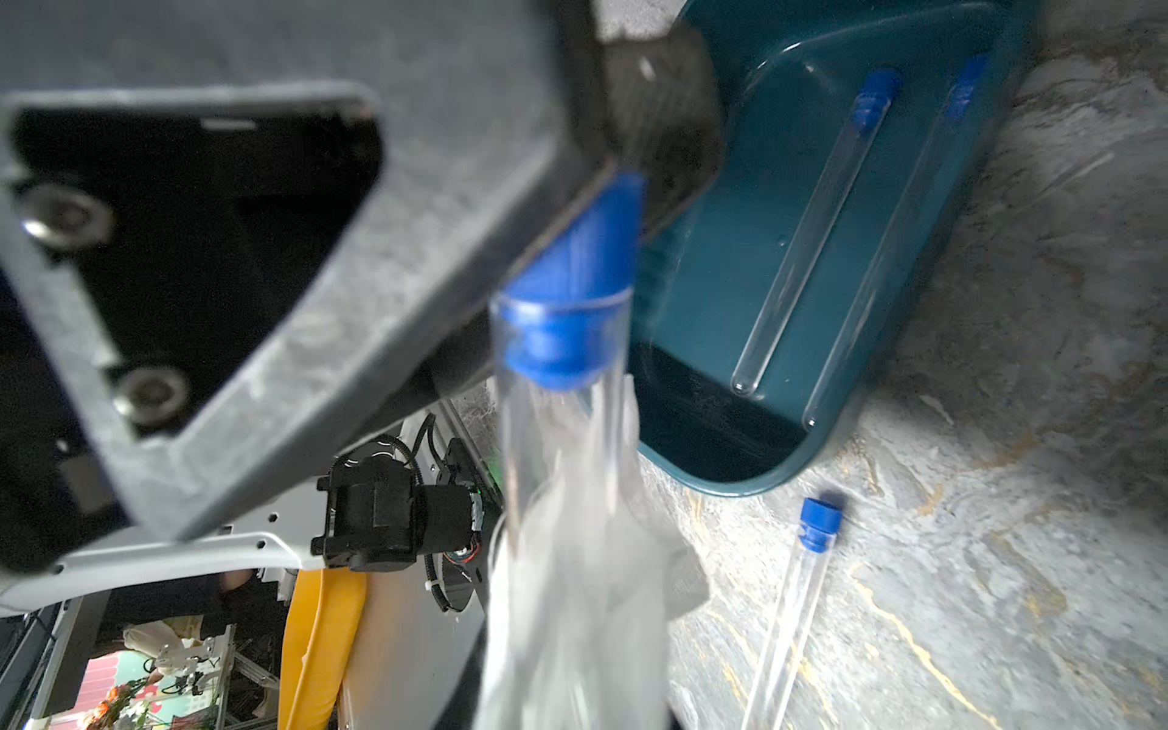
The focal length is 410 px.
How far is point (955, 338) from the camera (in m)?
0.168
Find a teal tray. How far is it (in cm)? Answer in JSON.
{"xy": [797, 54], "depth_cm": 23.7}
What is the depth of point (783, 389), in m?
0.215
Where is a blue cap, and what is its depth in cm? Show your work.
Location: (821, 518)
Endpoints: (810, 551), (825, 502)
Apparent span = sqrt((825 - 810)**2 + (551 - 502)**2) = 51 px
Real span ~ 2.2 cm
Depth = focal length * real span / apparent span = 410 * 2.2 / 51 = 17.7 cm
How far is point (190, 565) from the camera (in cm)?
28.8
